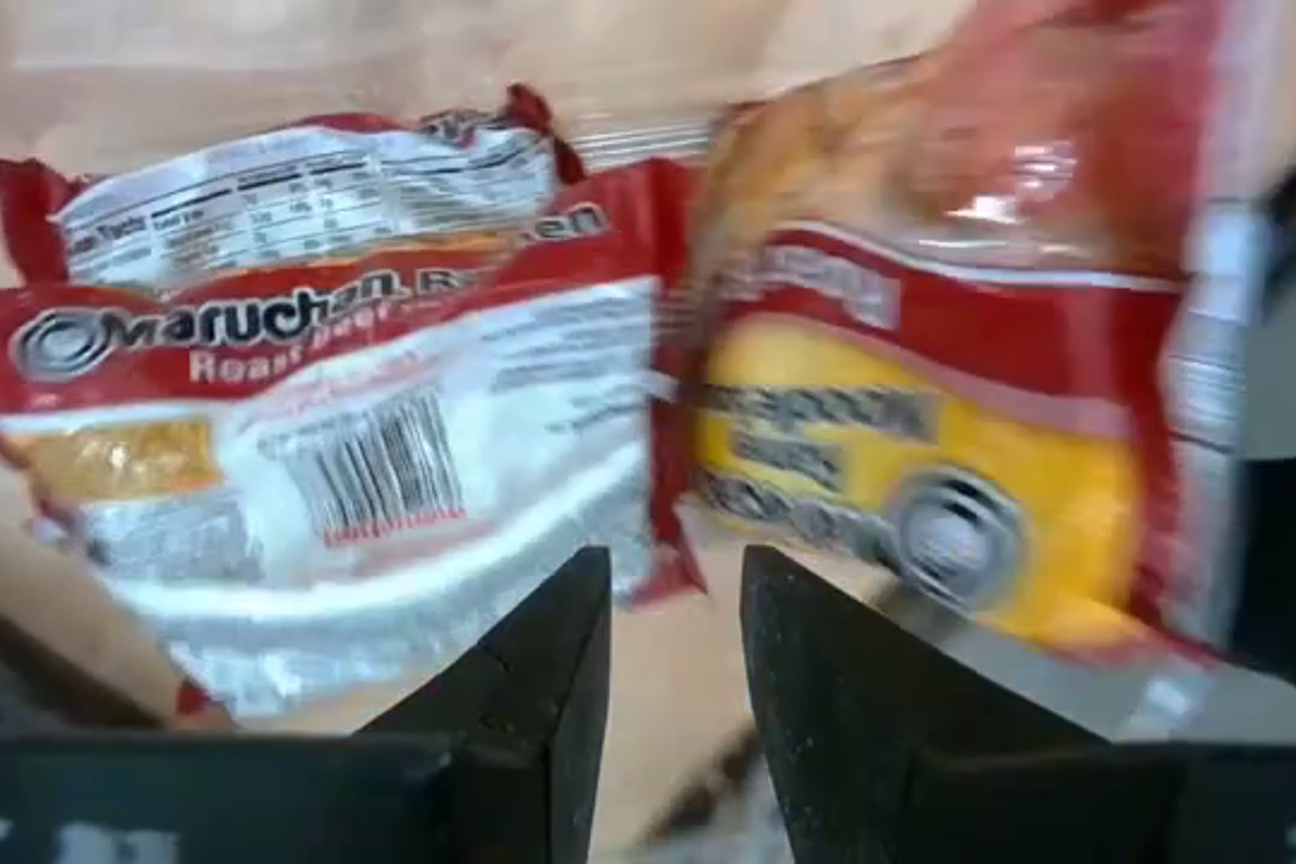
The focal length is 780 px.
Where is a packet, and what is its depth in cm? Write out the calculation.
Location: (205, 200)
Edges: (4, 236), (575, 158)
Size in the image = √((575 − 4)² + (236 − 158)²) = 576 px
Physical size ≈ 14.4 cm
Distance from the camera = focal length × physical size / size in the image = 780 × 14.4 / 576 = 19.5 cm
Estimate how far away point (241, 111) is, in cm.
19.5
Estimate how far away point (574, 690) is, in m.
0.068
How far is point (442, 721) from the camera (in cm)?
6.0
